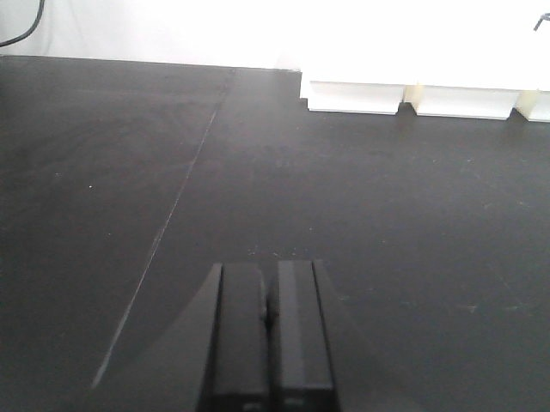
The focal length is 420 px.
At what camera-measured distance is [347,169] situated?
0.475 m

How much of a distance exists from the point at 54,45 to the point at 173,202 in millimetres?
573

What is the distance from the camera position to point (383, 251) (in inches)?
14.11

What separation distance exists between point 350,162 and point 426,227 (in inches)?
5.07

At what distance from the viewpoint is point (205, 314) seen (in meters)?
0.089

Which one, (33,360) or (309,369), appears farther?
(33,360)

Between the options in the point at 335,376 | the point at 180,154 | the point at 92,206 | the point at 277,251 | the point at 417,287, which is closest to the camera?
the point at 335,376

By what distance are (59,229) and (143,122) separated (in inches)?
9.26

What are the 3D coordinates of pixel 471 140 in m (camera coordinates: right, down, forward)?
(0.262, -0.061, 0.548)

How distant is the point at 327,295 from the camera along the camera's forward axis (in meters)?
0.096

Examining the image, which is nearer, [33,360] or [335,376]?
[335,376]

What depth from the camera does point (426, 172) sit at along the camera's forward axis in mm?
473

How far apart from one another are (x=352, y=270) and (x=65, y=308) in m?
0.213

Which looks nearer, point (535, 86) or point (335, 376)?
point (335, 376)

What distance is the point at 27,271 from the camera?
0.328 metres

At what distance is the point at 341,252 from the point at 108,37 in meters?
0.656

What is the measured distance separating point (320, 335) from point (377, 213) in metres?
0.335

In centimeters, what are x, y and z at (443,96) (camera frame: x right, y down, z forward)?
(24.5, -12.7, 59.3)

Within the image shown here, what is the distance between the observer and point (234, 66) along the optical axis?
80.3 cm

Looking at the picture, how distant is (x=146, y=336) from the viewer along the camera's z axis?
280mm

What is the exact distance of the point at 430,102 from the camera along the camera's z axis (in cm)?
60.2

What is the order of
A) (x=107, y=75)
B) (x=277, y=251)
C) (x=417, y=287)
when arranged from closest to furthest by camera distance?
(x=417, y=287)
(x=277, y=251)
(x=107, y=75)

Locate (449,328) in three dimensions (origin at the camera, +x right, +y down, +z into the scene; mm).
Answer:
(125, 96, 292)
